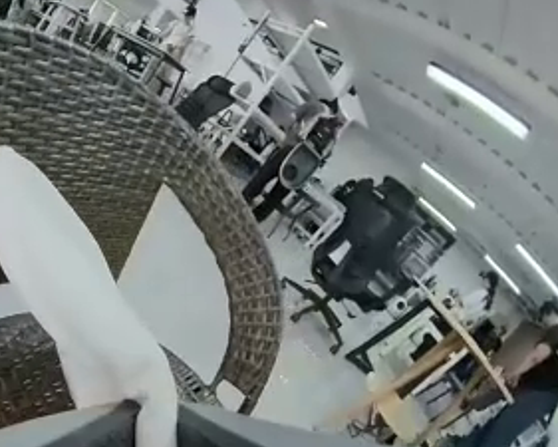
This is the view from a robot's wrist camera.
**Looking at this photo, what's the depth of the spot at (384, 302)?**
about 212.9 cm

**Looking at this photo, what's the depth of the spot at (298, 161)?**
about 294.5 cm

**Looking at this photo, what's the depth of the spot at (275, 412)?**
about 116.2 cm

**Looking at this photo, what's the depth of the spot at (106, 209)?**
about 31.4 cm

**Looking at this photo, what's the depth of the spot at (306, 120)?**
about 286.6 cm

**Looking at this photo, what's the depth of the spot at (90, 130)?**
about 26.2 cm

